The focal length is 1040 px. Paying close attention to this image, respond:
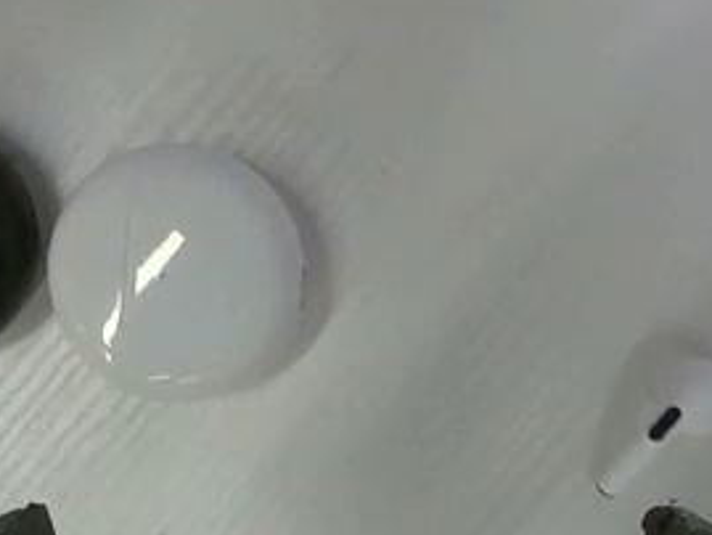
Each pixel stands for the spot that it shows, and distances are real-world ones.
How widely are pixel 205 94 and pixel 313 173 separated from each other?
0.027 m

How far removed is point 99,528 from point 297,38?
10.8cm

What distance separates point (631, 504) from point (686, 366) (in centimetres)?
3.0

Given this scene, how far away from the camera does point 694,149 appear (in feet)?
0.667

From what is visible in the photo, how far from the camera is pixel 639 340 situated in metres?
0.204

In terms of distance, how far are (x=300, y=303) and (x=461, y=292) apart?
0.032 meters

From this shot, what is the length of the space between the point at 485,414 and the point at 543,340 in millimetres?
19

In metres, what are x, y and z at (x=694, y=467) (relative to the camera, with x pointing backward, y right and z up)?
(-0.202, 0.068, -0.040)

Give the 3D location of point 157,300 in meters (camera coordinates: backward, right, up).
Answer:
(-0.197, -0.038, -0.007)

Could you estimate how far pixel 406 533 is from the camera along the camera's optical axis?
207mm

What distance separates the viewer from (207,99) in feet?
0.696

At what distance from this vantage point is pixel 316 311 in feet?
0.689

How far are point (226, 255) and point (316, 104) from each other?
0.117 ft

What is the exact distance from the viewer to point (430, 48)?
208 millimetres

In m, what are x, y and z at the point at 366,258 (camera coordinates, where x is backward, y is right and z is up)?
(-0.209, 0.002, 0.001)

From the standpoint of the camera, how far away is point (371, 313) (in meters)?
0.209

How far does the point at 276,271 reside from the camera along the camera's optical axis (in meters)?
0.201

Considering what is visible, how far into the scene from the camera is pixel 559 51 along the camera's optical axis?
20.6cm
